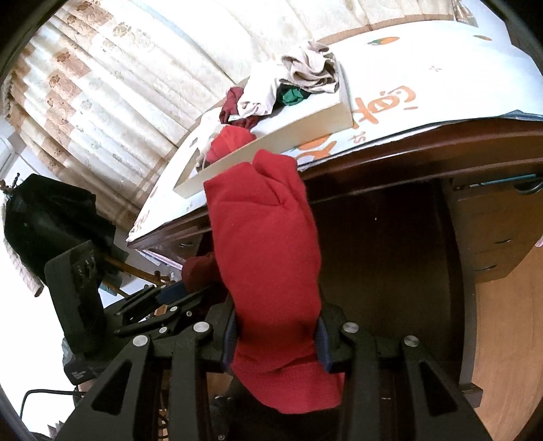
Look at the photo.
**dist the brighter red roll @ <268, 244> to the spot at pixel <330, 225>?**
approx. 26 cm

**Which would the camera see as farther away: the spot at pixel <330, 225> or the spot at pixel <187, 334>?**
the spot at pixel <330, 225>

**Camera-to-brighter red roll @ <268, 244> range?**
approx. 9 cm

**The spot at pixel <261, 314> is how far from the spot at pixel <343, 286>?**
approx. 21 cm

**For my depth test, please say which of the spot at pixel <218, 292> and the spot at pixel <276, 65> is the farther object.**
the spot at pixel <276, 65>

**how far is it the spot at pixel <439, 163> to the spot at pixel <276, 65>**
approx. 29 cm

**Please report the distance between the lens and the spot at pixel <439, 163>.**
approx. 13 cm

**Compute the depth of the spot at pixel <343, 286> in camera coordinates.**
approx. 27 cm

